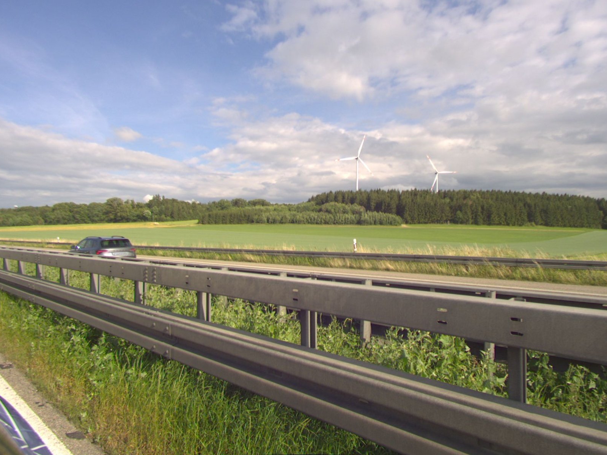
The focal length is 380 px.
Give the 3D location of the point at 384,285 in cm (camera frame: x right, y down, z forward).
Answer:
(259, 180, 1215)

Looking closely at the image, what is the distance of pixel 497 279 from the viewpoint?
44.8ft

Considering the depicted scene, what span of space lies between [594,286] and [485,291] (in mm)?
4044

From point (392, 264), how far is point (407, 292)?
6362 millimetres

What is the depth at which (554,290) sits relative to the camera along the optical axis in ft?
34.8

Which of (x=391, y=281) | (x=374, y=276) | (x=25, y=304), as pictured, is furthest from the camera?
(x=374, y=276)

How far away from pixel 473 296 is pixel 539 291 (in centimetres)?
228

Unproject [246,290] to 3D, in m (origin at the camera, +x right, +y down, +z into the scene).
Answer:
(-1.73, 1.84, 11.44)

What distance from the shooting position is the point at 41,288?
17.9 feet

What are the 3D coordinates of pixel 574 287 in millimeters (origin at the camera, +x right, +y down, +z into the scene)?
(8243, 1763, 11397)

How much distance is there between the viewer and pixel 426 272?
618 inches

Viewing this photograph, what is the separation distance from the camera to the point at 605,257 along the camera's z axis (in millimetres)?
12571

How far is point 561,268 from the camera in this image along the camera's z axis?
12.9m

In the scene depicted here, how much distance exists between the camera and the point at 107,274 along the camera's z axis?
4429 mm

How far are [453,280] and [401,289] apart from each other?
3.01 metres

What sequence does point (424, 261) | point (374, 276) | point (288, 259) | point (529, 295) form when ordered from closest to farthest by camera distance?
point (529, 295) → point (374, 276) → point (424, 261) → point (288, 259)

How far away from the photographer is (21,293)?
615 centimetres

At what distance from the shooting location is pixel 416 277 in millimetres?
14234

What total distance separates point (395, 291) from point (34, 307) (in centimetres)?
837

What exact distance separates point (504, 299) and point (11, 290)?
34.3 ft

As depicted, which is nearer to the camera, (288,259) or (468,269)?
(468,269)

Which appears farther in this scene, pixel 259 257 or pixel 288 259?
pixel 259 257
